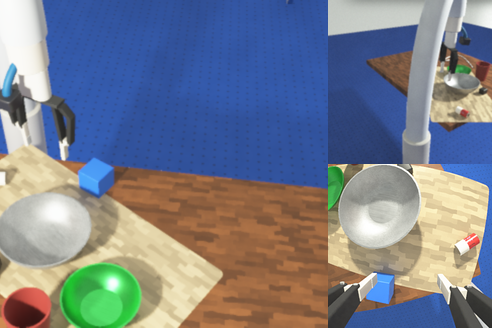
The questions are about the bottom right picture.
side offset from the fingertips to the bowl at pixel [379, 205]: 6.7 centimeters left
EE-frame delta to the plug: 0.8 centimeters left, 20.0 centimeters up and 8.4 centimeters forward
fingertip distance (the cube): 9.7 centimeters
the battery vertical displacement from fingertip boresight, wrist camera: 3.8 centimeters up
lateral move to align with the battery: 11.2 centimeters right
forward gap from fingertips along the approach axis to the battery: 8.3 centimeters
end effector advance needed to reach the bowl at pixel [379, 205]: 11.0 centimeters
